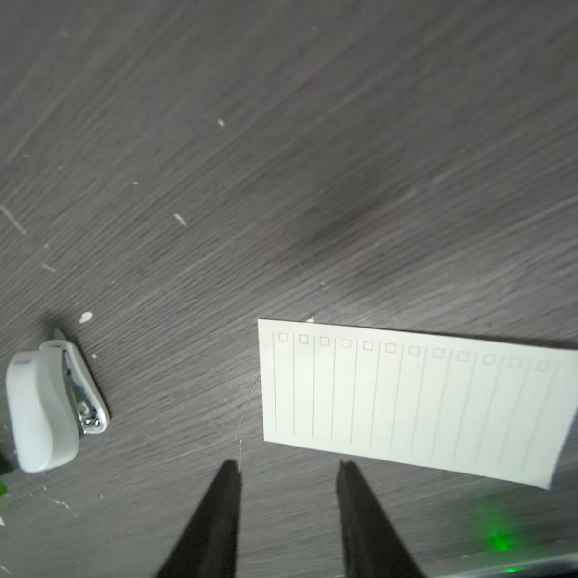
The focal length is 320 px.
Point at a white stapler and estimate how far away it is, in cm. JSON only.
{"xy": [57, 406], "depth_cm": 16.7}
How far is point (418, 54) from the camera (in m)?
0.107
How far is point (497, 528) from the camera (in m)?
0.165
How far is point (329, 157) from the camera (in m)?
0.123
